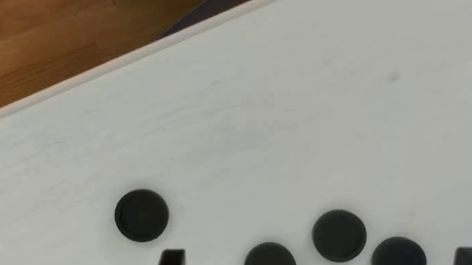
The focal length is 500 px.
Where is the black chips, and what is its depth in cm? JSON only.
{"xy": [338, 234], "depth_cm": 28.9}
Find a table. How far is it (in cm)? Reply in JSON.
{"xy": [231, 120], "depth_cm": 28.5}
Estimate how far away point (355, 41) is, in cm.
27.9
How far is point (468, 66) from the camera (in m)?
0.280
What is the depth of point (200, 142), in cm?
28.7
